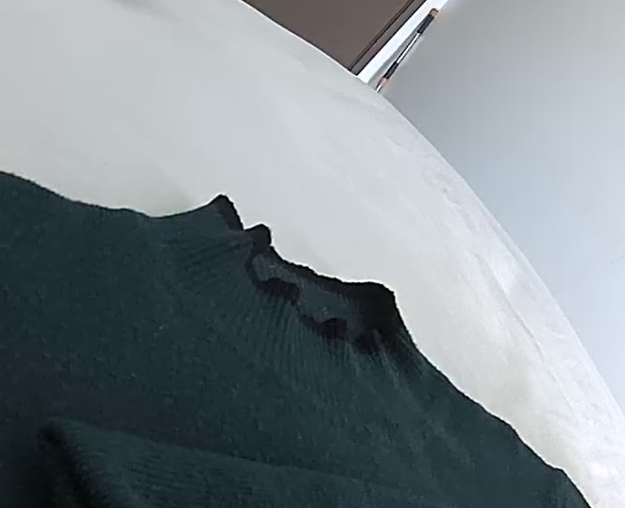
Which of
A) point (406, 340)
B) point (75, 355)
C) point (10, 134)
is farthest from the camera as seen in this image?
point (406, 340)

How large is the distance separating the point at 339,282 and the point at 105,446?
166 millimetres

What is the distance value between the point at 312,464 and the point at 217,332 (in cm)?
5.1

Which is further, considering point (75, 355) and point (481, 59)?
point (481, 59)

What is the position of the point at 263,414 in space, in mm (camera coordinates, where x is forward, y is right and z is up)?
(170, -14, -48)

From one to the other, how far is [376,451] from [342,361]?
4.0 cm

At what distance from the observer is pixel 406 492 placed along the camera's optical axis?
20.2cm

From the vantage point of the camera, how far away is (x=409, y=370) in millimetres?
271

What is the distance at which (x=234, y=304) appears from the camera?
200 millimetres

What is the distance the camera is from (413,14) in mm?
2803

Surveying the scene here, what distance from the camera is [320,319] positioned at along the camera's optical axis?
0.236 m

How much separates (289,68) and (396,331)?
565 millimetres

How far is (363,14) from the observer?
2775 mm

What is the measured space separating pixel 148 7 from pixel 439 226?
37.7cm

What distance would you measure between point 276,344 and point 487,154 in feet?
7.089

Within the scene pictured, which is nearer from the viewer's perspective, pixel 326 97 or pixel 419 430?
pixel 419 430

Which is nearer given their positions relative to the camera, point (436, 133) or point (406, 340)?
point (406, 340)

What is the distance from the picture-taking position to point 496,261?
2.527 feet

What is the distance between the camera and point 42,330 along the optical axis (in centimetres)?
12.8

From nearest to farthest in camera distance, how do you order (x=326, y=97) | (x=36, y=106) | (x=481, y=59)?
(x=36, y=106) < (x=326, y=97) < (x=481, y=59)

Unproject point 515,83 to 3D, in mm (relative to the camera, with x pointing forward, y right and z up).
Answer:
(2229, 849, 732)

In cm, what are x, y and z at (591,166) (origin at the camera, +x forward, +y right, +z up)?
(182.5, 96.1, 35.4)

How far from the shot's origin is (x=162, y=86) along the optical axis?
36.1 cm
